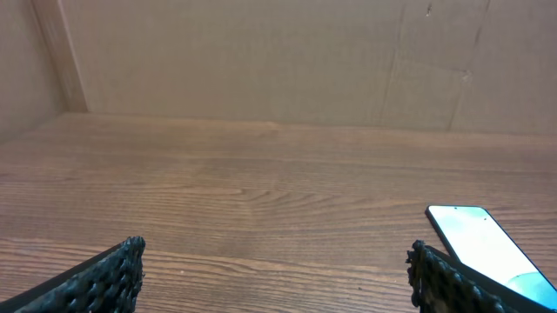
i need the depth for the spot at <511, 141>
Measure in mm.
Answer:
545 mm
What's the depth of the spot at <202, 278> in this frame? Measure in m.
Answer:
0.282 m
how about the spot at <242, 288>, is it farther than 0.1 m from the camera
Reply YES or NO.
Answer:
YES
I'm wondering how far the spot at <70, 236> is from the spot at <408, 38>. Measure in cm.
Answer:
61.1 cm
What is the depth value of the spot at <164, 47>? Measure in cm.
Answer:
57.0 cm
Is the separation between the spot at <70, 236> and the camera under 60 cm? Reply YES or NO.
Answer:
YES
